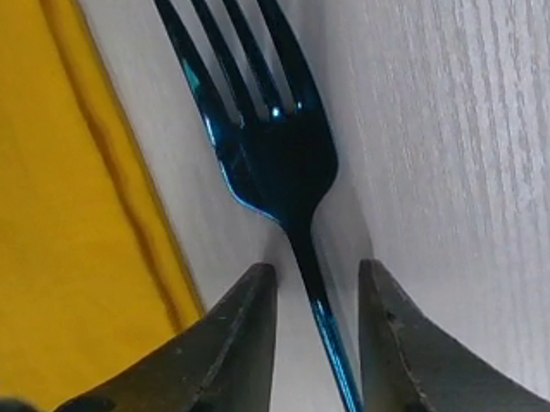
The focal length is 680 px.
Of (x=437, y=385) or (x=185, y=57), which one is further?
(x=185, y=57)

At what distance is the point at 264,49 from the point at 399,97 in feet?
0.091

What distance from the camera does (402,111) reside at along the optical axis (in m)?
0.132

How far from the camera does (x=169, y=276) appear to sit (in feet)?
0.495

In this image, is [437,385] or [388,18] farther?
[388,18]

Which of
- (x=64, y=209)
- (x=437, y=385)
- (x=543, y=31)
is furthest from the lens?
(x=64, y=209)

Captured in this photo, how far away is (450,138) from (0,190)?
9.3 cm

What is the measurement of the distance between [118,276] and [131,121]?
3.6 cm

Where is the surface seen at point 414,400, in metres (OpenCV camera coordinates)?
(0.016, 0.022, 0.077)

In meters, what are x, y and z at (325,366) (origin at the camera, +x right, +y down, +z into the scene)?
(0.012, 0.038, 0.160)

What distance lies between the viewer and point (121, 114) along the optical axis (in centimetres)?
13.6

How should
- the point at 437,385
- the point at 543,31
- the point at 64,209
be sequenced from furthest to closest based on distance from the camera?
1. the point at 64,209
2. the point at 543,31
3. the point at 437,385

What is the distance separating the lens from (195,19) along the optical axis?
0.127 m

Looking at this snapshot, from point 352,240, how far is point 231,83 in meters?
0.043

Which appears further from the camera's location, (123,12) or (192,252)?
(192,252)

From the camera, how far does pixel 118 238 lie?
0.481ft

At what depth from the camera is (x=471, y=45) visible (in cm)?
12.6

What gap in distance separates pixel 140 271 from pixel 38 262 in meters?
0.022

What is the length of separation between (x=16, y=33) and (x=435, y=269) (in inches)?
3.83

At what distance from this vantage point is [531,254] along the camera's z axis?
145mm

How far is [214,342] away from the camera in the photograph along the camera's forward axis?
10.0 cm

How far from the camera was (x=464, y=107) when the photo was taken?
0.430 ft

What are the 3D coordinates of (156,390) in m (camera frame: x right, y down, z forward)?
(-0.014, 0.022, 0.082)
